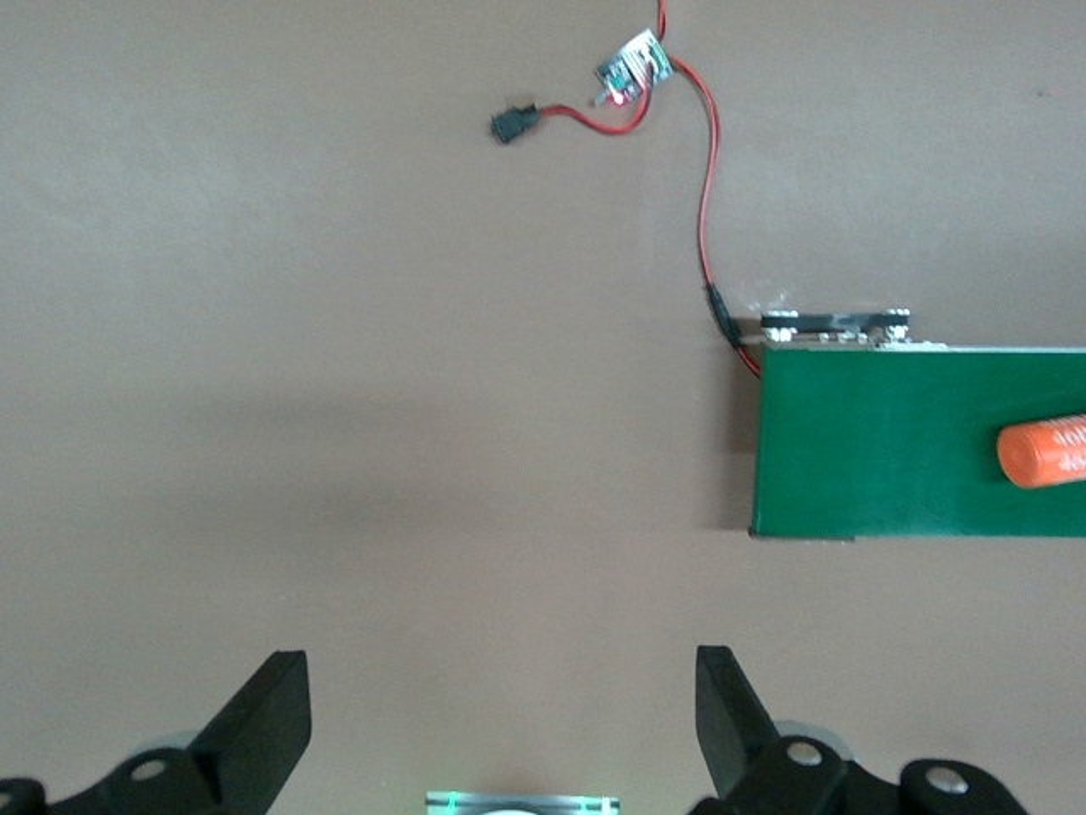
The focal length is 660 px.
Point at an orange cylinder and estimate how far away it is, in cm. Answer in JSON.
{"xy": [1044, 454], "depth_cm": 46.9}
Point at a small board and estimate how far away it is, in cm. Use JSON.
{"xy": [632, 77], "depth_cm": 51.1}
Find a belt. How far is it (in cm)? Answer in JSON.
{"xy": [898, 442], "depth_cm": 50.1}
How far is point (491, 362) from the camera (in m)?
0.568
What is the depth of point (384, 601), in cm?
61.7
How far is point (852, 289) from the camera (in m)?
0.547
